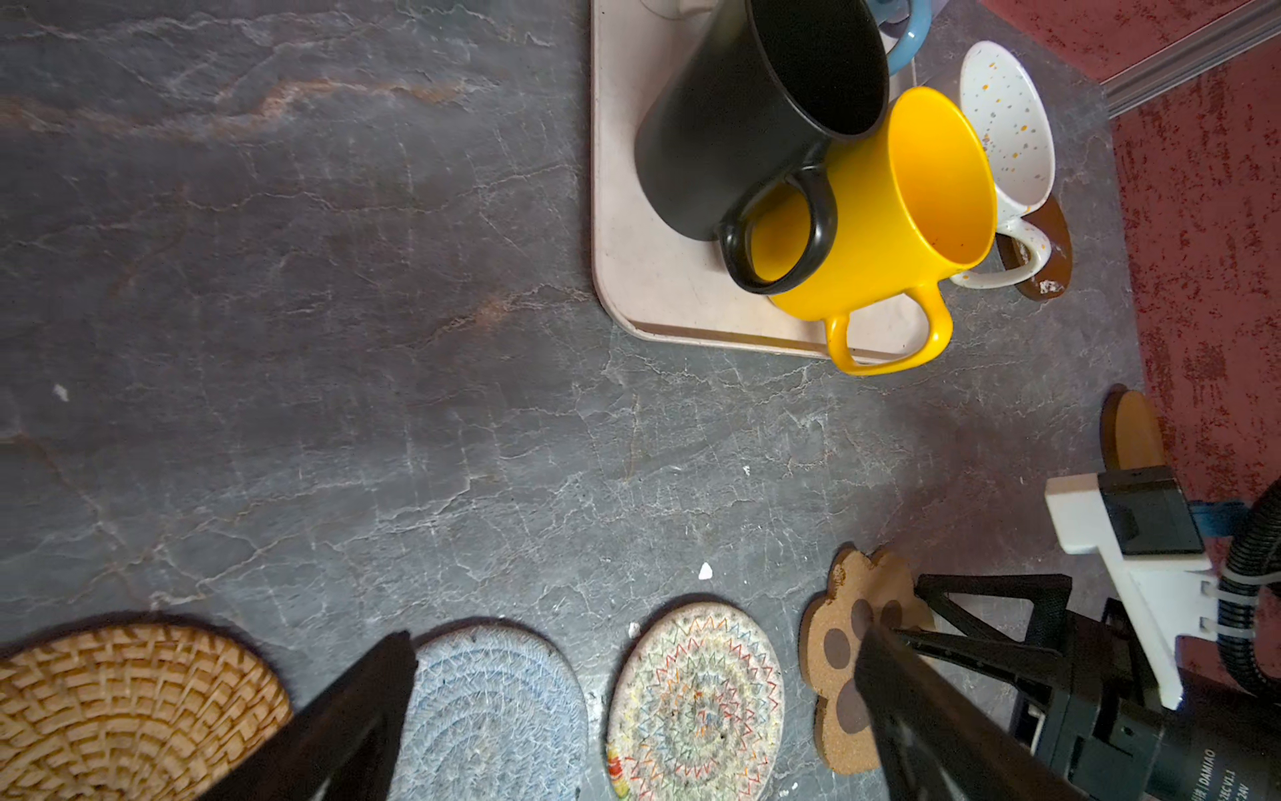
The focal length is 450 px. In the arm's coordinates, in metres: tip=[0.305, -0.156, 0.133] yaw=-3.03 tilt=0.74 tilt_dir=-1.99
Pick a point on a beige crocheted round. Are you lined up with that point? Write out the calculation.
Beige crocheted round: at (135, 710)
Where the gripper would land, going straight down: (515, 557)
Error right in the image ≈ -0.121 m
Error up in the image ≈ -0.036 m
Image right, in the arm's axes = (cos(yaw), sin(yaw)) = (cos(-3.03), sin(-3.03)) = (-0.994, -0.111)
Image up, in the arm's axes = (-sin(yaw), cos(yaw)) = (0.111, -0.994)
Move = error right × image right + error up × image up = -0.121 × (-0.994, -0.111) + (-0.036) × (0.111, -0.994) = (0.116, 0.049) m
Goal = tip + move = (0.305, -0.156) + (0.116, 0.049) = (0.421, -0.107) m
Distance to move = √(0.116² + 0.049²) = 0.126 m
Lined up (within 0.02 m)? 0.126 ≥ 0.02, so no
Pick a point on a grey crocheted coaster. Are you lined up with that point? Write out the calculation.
Grey crocheted coaster: at (496, 719)
Where the gripper would land, going straight down: (515, 557)
Error right in the image ≈ -0.007 m
Error up in the image ≈ -0.061 m
Image right, in the arm's axes = (cos(yaw), sin(yaw)) = (cos(-3.03), sin(-3.03)) = (-0.994, -0.111)
Image up, in the arm's axes = (-sin(yaw), cos(yaw)) = (0.111, -0.994)
Move = error right × image right + error up × image up = -0.007 × (-0.994, -0.111) + (-0.061) × (0.111, -0.994) = (0.000, 0.061) m
Goal = tip + move = (0.305, -0.156) + (0.000, 0.061) = (0.305, -0.095) m
Distance to move = √(0.000² + 0.061²) = 0.061 m
Lined up (within 0.02 m)? 0.061 ≥ 0.02, so no
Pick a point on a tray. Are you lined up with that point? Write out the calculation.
Tray: at (669, 293)
Where the gripper would land, going straight down: (515, 557)
Error right in the image ≈ 0.080 m
Error up in the image ≈ 0.128 m
Image right, in the arm's axes = (cos(yaw), sin(yaw)) = (cos(-3.03), sin(-3.03)) = (-0.994, -0.111)
Image up, in the arm's axes = (-sin(yaw), cos(yaw)) = (0.111, -0.994)
Move = error right × image right + error up × image up = 0.080 × (-0.994, -0.111) + 0.128 × (0.111, -0.994) = (-0.065, -0.136) m
Goal = tip + move = (0.305, -0.156) + (-0.065, -0.136) = (0.240, -0.292) m
Distance to move = √((-0.065)² + (-0.136)²) = 0.151 m
Lined up (within 0.02 m)? 0.151 ≥ 0.02, so no
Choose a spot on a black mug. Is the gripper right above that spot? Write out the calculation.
Black mug: at (736, 121)
Where the gripper would land, going straight down: (515, 557)
Error right in the image ≈ 0.068 m
Error up in the image ≈ 0.170 m
Image right, in the arm's axes = (cos(yaw), sin(yaw)) = (cos(-3.03), sin(-3.03)) = (-0.994, -0.111)
Image up, in the arm's axes = (-sin(yaw), cos(yaw)) = (0.111, -0.994)
Move = error right × image right + error up × image up = 0.068 × (-0.994, -0.111) + 0.170 × (0.111, -0.994) = (-0.049, -0.177) m
Goal = tip + move = (0.305, -0.156) + (-0.049, -0.177) = (0.256, -0.333) m
Distance to move = √((-0.049)² + (-0.177)²) = 0.184 m
Lined up (within 0.02 m)? 0.184 ≥ 0.02, so no
